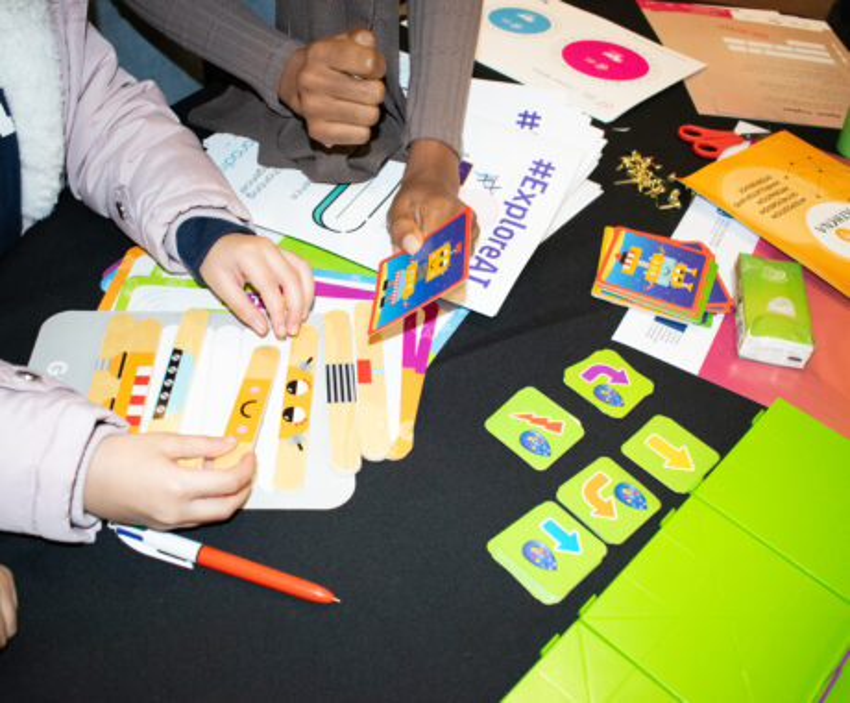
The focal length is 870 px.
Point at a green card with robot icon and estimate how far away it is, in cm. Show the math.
Location: (547, 552)
Edge pixels: (490, 541), (599, 561)
Span in pixels = √((599 - 490)² + (561 - 541)²) = 111 px
Actual span ≈ 6.5 cm
Distance from the camera = focal length · actual span / span in pixels = 870 · 6.5 / 111 = 50.9 cm
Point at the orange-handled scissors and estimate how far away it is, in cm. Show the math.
Location: (710, 139)
Edge pixels: (679, 135), (754, 135)
Span in pixels = 754 - 679 = 75 px
Actual span ≈ 6.9 cm
Distance from the camera = focal length · actual span / span in pixels = 870 · 6.9 / 75 = 80.0 cm
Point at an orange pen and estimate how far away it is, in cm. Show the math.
Location: (218, 561)
Edge pixels: (109, 526), (339, 600)
Span in pixels = √((339 - 109)² + (600 - 526)²) = 242 px
Actual span ≈ 13.6 cm
Distance from the camera = focal length · actual span / span in pixels = 870 · 13.6 / 242 = 48.9 cm
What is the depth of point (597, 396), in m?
0.587
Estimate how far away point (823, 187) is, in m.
0.742
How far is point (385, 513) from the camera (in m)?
0.523
